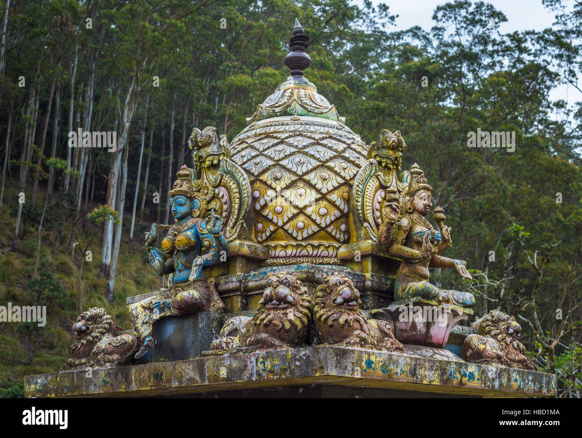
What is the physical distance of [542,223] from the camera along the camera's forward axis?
2677 cm

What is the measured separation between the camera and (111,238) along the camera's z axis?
82.0ft

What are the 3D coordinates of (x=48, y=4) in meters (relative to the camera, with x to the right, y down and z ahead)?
(-8.59, -7.62, 24.38)

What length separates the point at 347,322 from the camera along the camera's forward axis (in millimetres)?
4176

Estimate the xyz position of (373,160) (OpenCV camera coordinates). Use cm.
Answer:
(66, -47, 552)

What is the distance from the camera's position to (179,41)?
28.2 metres

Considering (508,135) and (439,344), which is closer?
(439,344)

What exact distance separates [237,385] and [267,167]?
1.91m

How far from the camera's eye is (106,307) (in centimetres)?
2367

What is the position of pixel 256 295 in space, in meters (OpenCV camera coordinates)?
(-0.26, 0.57, 5.12)

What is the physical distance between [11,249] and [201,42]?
1230 cm

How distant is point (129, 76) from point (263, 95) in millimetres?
5105

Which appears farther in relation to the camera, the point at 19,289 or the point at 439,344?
the point at 19,289

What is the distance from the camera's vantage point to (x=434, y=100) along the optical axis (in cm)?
2859

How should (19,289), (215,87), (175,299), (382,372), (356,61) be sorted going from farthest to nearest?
(356,61) > (215,87) > (19,289) > (175,299) > (382,372)

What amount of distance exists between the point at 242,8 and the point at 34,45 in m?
12.3

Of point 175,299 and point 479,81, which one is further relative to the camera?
point 479,81

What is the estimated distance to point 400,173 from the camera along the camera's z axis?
643cm

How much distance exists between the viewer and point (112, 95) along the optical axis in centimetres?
2873

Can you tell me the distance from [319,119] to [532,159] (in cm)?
2306

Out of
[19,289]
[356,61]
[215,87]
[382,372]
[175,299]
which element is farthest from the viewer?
[356,61]

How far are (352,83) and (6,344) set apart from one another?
21467mm

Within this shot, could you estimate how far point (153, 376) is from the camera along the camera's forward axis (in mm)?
4664
